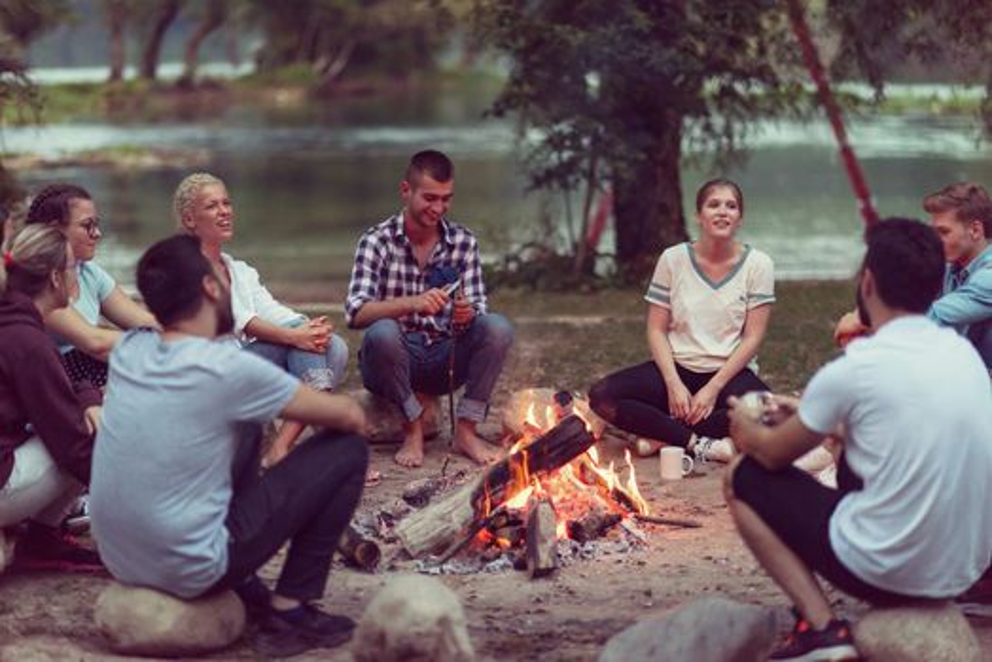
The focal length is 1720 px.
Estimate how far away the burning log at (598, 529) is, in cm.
610.5
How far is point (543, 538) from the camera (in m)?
5.738
